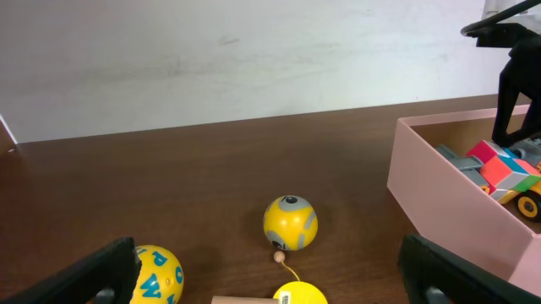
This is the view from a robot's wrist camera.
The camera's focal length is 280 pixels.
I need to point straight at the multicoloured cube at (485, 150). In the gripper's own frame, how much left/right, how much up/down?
right 23.1 cm, then down 5.5 cm
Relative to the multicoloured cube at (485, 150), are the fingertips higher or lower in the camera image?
lower
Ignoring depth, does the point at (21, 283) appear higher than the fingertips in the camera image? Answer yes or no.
no
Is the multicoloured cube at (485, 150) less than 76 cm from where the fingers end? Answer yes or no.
yes
